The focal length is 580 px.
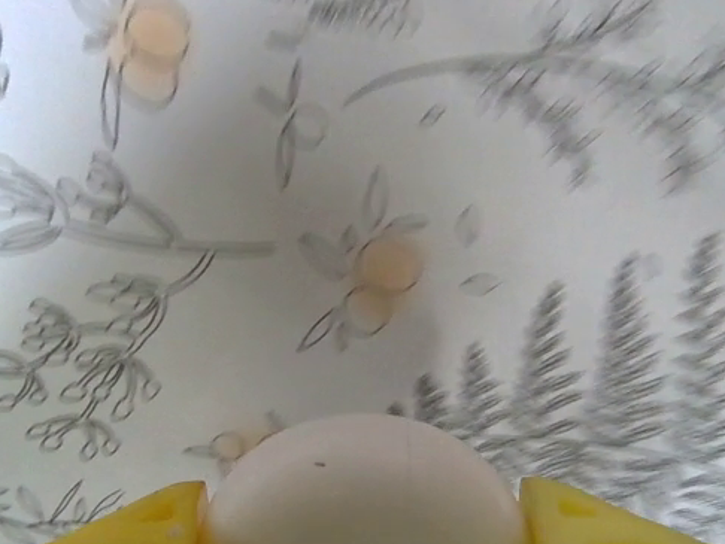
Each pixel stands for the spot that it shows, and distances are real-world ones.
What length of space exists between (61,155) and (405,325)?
0.07m

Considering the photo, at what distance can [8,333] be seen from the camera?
0.338 ft

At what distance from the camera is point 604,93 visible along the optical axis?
11.8 cm

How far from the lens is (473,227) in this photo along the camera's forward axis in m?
0.12

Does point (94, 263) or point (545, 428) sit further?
point (545, 428)

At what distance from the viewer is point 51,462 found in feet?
0.35

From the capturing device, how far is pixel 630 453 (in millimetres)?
132

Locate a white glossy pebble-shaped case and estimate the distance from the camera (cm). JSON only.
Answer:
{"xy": [363, 543], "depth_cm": 7.2}

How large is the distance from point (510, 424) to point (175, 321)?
73mm

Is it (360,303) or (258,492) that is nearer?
(258,492)

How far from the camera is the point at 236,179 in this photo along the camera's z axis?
107 mm

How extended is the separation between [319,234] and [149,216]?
31 millimetres

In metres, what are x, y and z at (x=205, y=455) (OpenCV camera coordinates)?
(-0.031, 0.036, 0.113)

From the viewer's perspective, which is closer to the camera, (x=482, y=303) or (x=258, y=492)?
(x=258, y=492)

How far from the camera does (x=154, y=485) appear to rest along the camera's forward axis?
0.368ft

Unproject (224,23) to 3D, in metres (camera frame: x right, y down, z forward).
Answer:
(-0.024, -0.043, 0.102)

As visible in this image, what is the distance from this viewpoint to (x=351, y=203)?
111 millimetres

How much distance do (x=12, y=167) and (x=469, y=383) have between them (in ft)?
0.31
